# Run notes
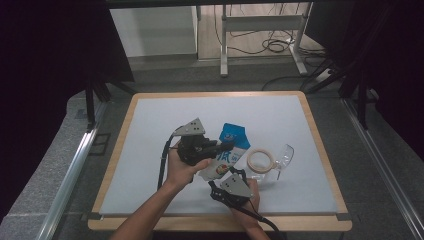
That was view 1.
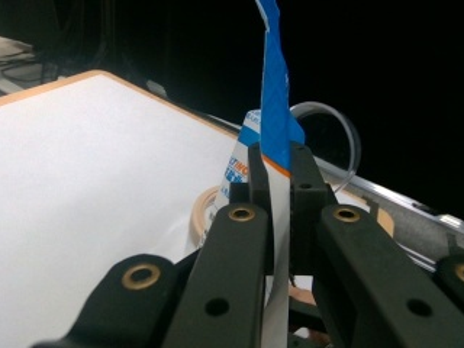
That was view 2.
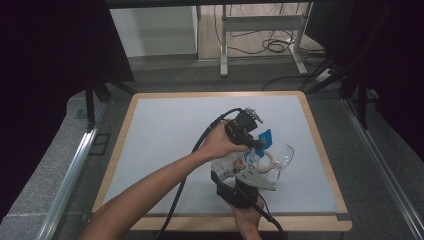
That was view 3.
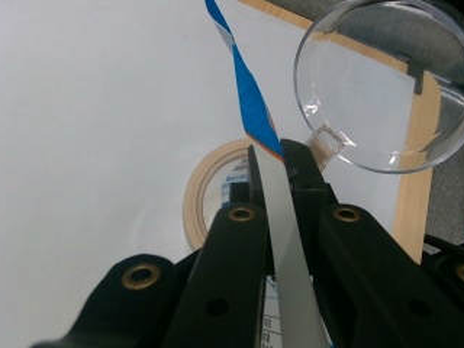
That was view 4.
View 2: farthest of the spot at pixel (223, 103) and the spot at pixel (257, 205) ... the spot at pixel (223, 103)
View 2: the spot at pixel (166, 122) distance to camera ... 50.1 centimetres
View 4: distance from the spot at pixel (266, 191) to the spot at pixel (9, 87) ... 26.8 centimetres
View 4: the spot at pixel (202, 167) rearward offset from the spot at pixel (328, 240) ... 9.6 centimetres
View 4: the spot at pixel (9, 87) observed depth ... 26.7 centimetres
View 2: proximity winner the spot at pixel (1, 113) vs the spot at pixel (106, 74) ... the spot at pixel (1, 113)
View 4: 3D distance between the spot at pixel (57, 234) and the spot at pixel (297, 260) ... 21.3 centimetres
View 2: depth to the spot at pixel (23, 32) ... 174.7 centimetres
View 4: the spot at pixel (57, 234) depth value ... 23.4 centimetres
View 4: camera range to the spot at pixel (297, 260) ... 7.7 centimetres
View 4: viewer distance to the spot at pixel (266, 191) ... 9.2 centimetres
